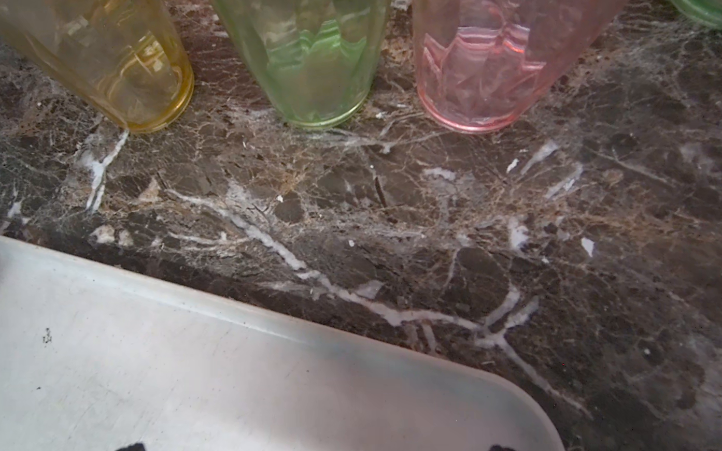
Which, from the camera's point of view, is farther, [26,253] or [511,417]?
[26,253]

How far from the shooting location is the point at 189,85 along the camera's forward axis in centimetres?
21.2

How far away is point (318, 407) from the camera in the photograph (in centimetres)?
15.2

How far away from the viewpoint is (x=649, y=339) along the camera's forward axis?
16.7 cm

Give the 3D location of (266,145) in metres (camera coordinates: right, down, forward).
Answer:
(-0.056, -0.042, 0.203)

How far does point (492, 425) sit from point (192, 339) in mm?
144

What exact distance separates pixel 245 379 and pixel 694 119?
0.248 metres

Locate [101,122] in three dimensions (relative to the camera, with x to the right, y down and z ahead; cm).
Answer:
(-16.7, -6.2, 21.2)

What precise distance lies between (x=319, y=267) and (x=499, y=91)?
10.8 cm

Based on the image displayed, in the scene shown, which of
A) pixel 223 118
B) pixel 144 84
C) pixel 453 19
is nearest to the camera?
pixel 453 19

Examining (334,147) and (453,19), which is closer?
(453,19)

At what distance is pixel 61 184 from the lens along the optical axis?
0.650ft

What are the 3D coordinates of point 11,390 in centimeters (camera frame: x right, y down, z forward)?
(-18.6, 8.2, 15.4)

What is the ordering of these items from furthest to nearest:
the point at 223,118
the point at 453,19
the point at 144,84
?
the point at 223,118 → the point at 144,84 → the point at 453,19

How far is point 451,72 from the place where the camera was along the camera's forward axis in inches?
6.45

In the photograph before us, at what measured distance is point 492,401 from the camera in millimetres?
151

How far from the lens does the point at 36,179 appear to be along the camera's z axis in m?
0.200

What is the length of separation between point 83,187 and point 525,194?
250mm

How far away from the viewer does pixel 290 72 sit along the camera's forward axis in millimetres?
156

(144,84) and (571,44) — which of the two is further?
(144,84)

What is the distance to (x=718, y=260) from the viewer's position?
0.178 meters

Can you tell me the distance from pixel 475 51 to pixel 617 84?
0.108m

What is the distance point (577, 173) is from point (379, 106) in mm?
105
